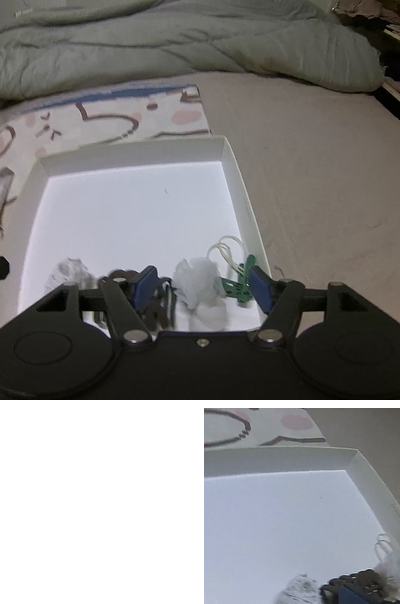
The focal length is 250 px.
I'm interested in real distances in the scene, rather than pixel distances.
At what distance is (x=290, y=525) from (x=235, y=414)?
260 mm

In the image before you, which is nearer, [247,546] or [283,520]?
[247,546]

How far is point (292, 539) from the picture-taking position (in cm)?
31.7

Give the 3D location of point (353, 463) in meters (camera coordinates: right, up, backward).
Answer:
(0.097, 0.080, -0.447)

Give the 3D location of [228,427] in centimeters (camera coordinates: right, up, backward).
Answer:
(-12.7, 14.3, -41.6)

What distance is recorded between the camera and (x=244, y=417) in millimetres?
454

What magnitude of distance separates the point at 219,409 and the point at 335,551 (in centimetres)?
33.3

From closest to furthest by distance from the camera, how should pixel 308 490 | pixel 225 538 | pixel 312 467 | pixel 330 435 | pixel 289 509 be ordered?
1. pixel 225 538
2. pixel 289 509
3. pixel 308 490
4. pixel 312 467
5. pixel 330 435

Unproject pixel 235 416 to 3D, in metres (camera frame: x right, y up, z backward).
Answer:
(-0.123, 0.175, -0.441)

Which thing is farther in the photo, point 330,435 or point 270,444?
point 330,435

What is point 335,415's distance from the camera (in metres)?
0.652

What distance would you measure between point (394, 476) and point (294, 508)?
1.093 feet

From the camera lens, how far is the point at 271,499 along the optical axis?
0.345 meters

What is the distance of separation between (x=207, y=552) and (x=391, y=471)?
1.570ft

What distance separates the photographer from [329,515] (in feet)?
1.213

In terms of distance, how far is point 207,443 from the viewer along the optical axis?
369mm

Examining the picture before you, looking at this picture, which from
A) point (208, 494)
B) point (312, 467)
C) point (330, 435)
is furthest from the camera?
point (330, 435)

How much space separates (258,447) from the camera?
0.332 m

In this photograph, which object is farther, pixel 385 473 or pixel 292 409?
pixel 385 473

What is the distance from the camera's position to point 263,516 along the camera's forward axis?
0.322 metres

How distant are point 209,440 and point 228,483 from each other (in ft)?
0.339

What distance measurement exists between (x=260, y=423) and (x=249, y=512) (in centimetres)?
22.8

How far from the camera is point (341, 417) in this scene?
660mm
